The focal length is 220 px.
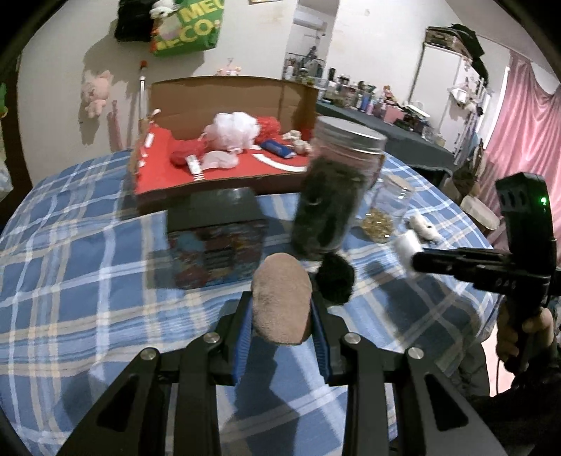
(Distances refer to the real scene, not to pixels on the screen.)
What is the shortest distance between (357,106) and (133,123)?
55.60 inches

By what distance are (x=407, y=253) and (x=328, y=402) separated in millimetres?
146

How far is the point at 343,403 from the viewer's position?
11.5 cm

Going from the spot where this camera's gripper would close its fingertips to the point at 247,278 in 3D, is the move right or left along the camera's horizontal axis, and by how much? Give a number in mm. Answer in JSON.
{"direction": "left", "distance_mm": 29}

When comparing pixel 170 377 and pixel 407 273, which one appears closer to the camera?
pixel 170 377

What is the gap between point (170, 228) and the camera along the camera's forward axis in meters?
0.118

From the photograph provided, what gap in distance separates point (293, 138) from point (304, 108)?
0.408ft

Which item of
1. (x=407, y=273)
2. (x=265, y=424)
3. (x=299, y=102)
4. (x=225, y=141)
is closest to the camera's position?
(x=265, y=424)

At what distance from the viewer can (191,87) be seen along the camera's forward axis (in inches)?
12.09

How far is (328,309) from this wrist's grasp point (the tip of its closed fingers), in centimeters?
6.1

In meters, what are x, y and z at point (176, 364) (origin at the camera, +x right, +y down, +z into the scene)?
(-0.039, 0.046, 0.065)

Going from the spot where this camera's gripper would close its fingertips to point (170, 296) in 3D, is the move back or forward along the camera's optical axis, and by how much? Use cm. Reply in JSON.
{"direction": "forward", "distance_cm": 2.1}

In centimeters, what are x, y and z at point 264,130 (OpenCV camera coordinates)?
(-3.4, -22.3, 38.3)

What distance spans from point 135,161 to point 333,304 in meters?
0.248

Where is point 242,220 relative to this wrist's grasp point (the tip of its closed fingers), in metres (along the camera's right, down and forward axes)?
(-0.024, -0.050, 0.003)

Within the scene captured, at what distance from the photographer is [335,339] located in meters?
0.079

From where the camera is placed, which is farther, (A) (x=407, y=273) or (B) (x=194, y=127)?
(B) (x=194, y=127)

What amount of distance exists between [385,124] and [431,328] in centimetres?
126.2

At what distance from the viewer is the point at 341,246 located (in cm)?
22.8

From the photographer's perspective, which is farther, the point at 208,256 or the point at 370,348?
the point at 208,256

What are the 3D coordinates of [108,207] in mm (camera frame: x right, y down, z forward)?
(-222, -47, 208)

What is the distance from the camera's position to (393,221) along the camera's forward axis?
22.7cm

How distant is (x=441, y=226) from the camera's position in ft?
1.032

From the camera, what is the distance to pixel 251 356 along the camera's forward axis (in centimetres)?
13.2

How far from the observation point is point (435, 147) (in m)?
1.058

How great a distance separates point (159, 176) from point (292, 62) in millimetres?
1272

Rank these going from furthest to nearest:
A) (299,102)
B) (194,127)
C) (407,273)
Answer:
1. (299,102)
2. (194,127)
3. (407,273)
